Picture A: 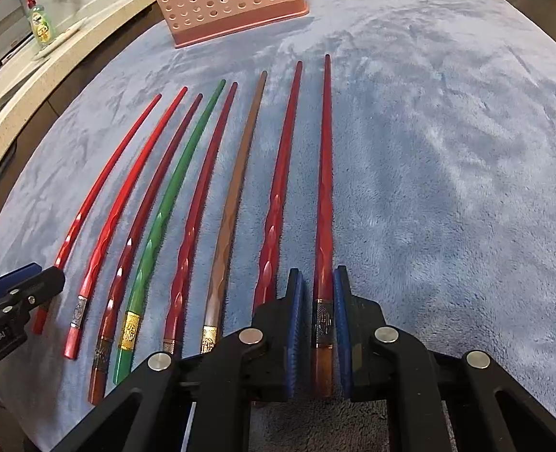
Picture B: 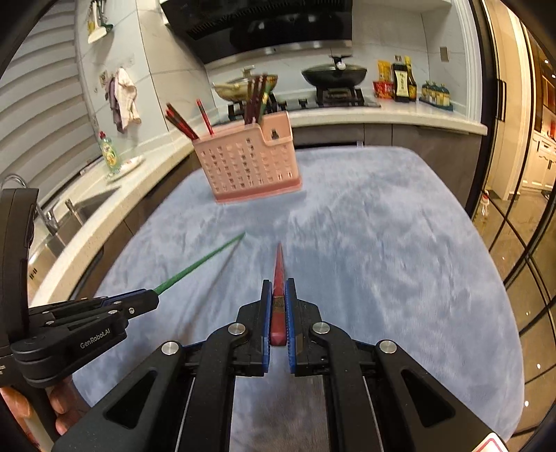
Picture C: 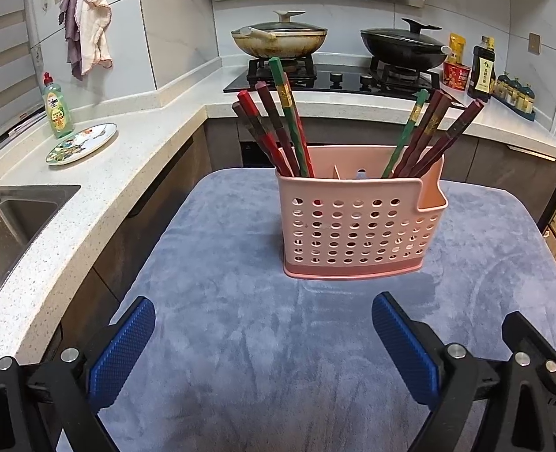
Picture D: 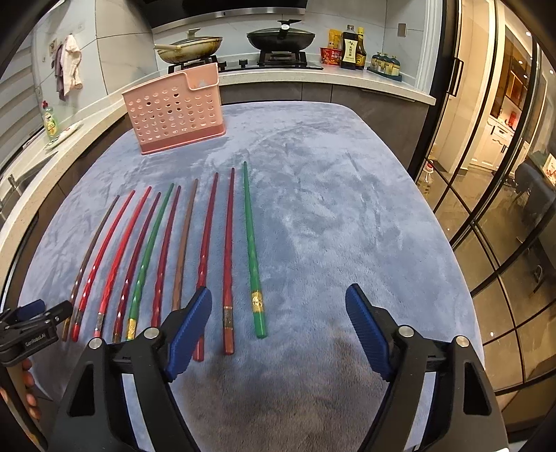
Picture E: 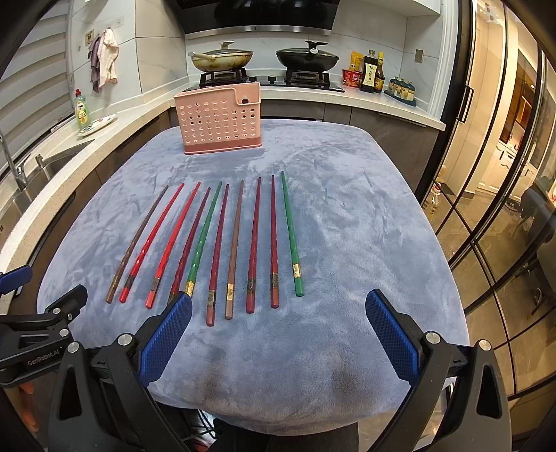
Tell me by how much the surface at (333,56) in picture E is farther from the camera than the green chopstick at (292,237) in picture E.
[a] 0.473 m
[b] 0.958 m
a

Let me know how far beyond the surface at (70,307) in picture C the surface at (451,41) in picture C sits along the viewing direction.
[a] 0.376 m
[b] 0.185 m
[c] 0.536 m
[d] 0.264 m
c

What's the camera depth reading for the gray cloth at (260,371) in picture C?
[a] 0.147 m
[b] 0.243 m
b

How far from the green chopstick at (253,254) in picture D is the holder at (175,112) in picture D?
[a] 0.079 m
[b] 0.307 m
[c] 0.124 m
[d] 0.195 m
b

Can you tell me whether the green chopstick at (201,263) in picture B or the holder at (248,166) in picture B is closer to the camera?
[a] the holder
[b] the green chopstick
b

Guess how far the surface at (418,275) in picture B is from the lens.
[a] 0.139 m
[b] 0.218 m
b

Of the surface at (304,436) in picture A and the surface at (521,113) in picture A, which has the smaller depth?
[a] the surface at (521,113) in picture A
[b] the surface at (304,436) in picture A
b

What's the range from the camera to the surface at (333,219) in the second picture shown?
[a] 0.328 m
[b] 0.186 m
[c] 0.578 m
a

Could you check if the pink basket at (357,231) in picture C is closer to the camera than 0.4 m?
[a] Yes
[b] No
a

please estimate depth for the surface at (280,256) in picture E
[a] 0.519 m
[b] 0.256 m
b

